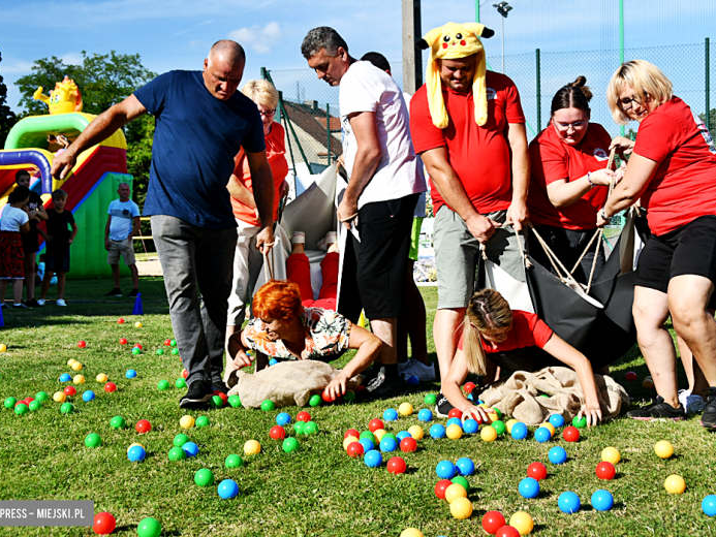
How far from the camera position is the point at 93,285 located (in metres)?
15.2

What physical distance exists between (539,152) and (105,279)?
1527 centimetres

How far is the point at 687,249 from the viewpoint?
345cm

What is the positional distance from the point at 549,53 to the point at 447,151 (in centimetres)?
1195

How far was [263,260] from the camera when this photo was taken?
5.41 m

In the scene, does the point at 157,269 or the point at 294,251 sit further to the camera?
the point at 157,269

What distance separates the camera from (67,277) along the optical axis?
18.0m

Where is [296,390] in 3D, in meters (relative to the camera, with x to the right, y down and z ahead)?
(-0.38, 0.74, 4.21)

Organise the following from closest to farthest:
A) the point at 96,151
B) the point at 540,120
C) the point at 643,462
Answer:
the point at 643,462 → the point at 540,120 → the point at 96,151

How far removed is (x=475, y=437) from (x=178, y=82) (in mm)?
2715

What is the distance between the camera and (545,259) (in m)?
4.38

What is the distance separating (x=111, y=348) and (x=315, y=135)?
36.2 ft

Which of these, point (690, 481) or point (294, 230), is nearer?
point (690, 481)

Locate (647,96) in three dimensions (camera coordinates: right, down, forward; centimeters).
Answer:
(151, -90, 357)

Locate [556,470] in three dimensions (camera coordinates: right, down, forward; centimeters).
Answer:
(87, 89, 302)

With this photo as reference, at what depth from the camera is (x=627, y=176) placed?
3.55m

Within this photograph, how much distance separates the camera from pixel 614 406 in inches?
149

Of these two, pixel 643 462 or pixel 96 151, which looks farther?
pixel 96 151

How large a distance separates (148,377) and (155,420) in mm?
1444

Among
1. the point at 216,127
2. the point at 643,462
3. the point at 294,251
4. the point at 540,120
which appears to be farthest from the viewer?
the point at 540,120

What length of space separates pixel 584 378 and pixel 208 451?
2.00 meters

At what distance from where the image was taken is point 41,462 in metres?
3.27

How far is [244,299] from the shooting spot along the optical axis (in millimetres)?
5260
